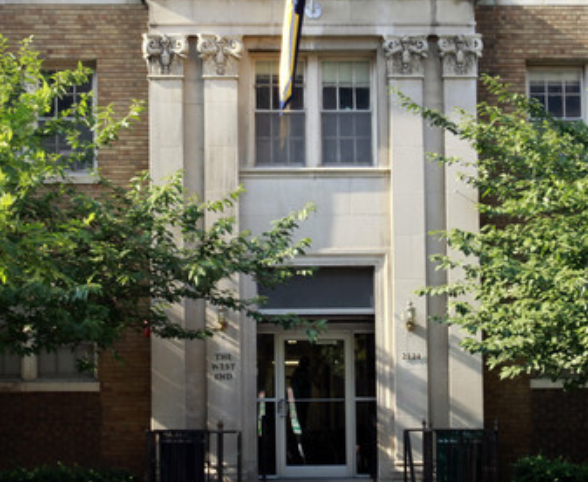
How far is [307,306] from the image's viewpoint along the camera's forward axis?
1707 centimetres

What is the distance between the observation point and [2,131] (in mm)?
10977

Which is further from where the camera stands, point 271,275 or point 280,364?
point 280,364

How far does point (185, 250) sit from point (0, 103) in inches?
122

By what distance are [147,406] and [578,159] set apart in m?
7.42

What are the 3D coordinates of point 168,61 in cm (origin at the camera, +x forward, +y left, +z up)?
(1693, 191, 272)

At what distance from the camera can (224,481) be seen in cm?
1615

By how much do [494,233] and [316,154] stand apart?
3.63m

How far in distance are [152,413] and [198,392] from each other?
73 cm

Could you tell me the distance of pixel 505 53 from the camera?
17.8m

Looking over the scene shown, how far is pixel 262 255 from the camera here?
14180 mm

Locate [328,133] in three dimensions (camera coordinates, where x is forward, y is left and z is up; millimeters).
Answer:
(17403, -547, 1681)

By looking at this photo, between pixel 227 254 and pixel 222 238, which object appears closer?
pixel 227 254

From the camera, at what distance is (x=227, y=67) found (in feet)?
55.6

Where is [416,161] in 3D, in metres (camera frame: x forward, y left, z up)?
(16.89, -1.86, 1.21)

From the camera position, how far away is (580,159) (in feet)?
47.3

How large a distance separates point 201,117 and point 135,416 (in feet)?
15.3

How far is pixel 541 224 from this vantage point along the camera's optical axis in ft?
45.6

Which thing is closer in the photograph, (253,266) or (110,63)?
(253,266)

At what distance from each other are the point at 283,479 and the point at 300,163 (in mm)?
4848

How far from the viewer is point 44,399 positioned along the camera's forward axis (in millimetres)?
17166
